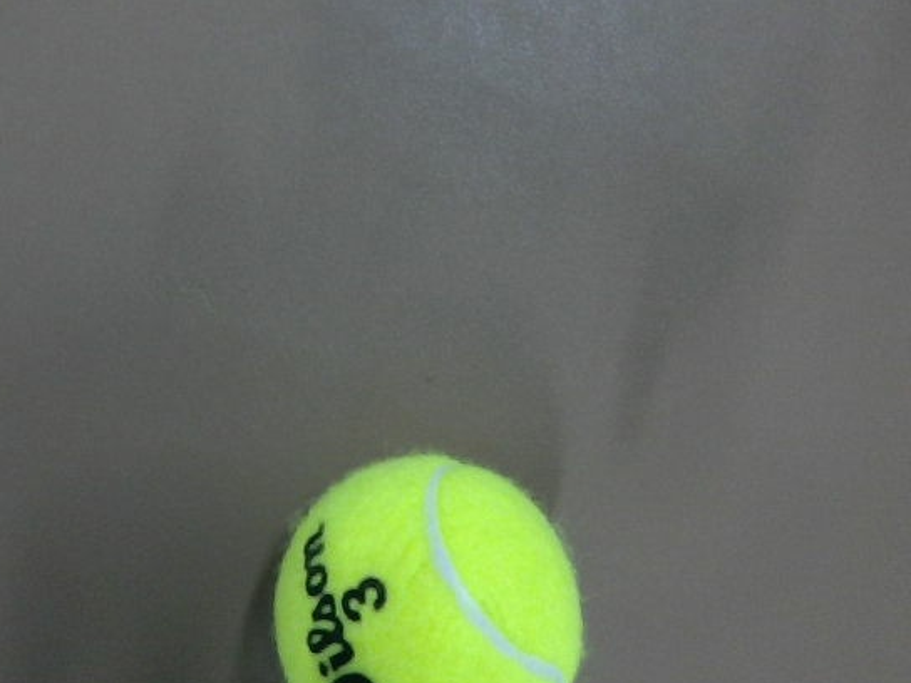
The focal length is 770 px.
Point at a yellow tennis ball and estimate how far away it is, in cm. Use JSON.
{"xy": [426, 590], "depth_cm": 15.0}
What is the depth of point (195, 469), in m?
0.207
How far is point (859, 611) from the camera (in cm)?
21.5
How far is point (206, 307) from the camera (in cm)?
20.6
